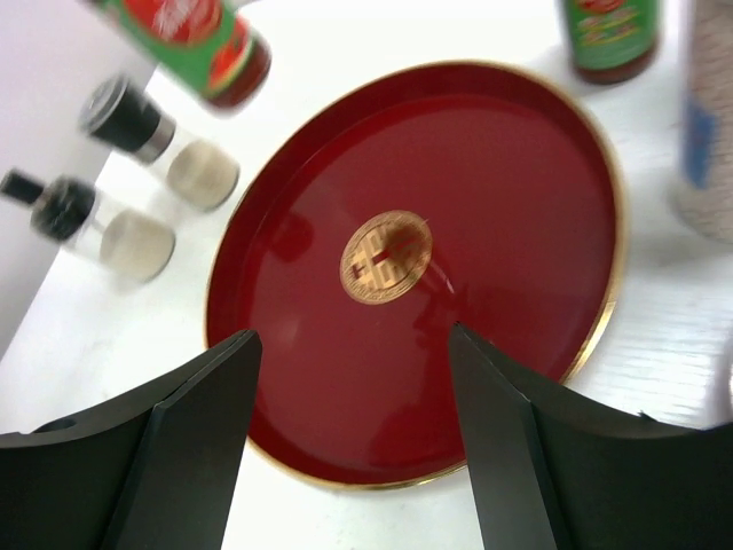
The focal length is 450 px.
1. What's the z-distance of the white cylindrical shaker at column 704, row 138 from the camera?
17 cm
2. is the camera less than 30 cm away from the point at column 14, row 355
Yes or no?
no
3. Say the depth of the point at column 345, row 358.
30 cm
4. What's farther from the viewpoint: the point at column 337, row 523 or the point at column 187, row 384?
the point at column 337, row 523
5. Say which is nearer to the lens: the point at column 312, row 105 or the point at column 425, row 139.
the point at column 425, row 139
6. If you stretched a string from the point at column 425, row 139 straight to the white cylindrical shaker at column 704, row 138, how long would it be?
20 cm
